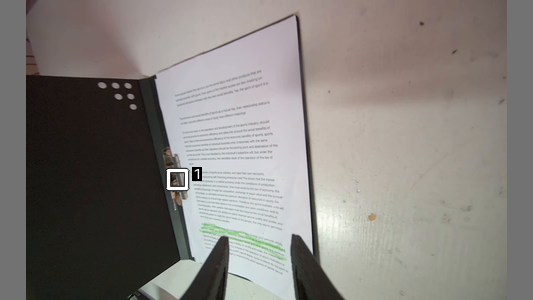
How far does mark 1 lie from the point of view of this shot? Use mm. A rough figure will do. 285 mm
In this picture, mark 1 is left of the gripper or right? left
